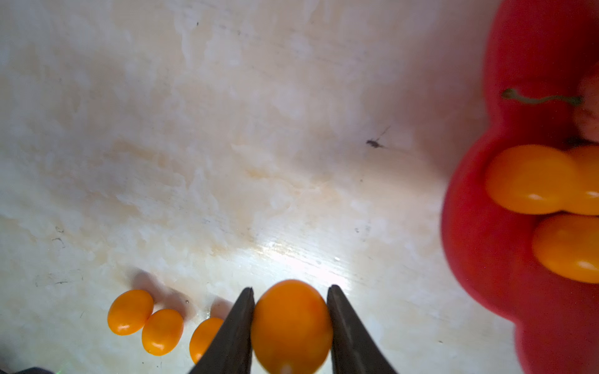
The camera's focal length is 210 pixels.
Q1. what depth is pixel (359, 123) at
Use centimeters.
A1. Depth: 13.8 centimeters.

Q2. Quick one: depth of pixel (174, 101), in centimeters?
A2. Around 15.7 centimeters.

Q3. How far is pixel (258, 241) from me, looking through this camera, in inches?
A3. Around 6.7 inches.

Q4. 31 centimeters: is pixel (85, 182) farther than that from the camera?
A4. nope

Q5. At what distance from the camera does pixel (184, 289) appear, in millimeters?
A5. Around 193 millimeters.

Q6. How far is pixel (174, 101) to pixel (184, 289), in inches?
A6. roughly 6.1 inches

